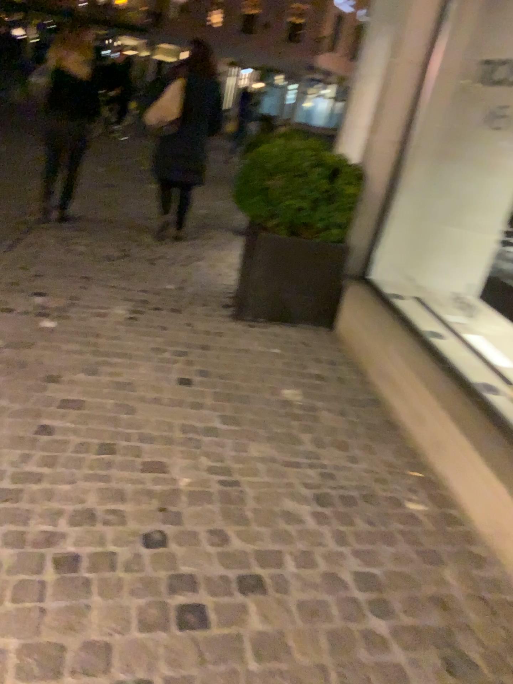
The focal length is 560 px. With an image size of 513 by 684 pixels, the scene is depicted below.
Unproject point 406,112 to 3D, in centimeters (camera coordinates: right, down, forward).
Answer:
(95, -140, 355)

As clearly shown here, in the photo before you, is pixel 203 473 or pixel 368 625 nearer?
pixel 368 625

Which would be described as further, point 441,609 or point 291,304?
point 291,304

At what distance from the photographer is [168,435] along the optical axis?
2250mm

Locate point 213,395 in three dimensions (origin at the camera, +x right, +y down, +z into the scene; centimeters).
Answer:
(-20, 29, 264)

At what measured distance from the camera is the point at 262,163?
3494 mm

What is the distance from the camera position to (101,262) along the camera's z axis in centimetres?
425

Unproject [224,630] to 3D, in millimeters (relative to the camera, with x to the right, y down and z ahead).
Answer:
(-80, 765, 1453)

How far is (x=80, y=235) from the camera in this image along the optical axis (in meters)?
4.88

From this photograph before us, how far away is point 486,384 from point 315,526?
1.22 metres

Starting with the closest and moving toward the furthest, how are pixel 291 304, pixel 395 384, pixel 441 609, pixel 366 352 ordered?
pixel 441 609 → pixel 395 384 → pixel 366 352 → pixel 291 304

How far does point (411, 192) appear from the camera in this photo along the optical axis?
148 inches

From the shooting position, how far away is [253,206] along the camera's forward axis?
11.6 feet

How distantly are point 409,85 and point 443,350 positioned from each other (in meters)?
1.70

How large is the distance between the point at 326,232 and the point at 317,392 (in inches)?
43.6

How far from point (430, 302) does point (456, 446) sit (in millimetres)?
1702

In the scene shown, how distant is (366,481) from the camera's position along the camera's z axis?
7.25 ft

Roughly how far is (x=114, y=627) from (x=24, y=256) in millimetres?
3249

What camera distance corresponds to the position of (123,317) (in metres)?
3.29

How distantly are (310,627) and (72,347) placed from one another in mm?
1827

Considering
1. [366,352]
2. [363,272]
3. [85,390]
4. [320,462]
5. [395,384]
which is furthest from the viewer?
[363,272]

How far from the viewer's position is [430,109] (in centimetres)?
356

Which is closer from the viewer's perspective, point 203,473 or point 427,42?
point 203,473
